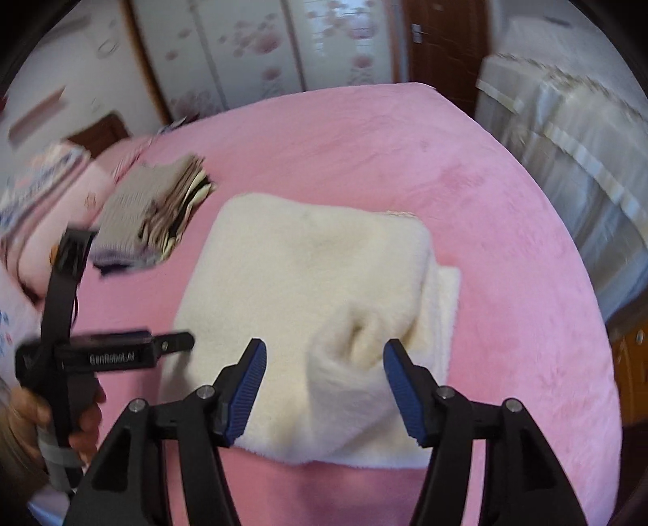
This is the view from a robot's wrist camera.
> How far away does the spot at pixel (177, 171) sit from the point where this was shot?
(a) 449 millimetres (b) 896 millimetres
a
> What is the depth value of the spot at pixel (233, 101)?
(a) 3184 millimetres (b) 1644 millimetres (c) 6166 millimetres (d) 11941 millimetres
b
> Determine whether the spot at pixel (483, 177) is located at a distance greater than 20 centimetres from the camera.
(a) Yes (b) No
a
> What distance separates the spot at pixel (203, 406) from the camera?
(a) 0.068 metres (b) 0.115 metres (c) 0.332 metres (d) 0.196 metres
a
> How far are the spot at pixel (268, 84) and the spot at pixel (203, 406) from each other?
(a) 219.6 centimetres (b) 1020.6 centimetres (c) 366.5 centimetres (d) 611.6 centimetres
a
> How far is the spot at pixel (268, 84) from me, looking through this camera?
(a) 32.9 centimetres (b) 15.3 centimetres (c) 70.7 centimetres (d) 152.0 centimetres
d
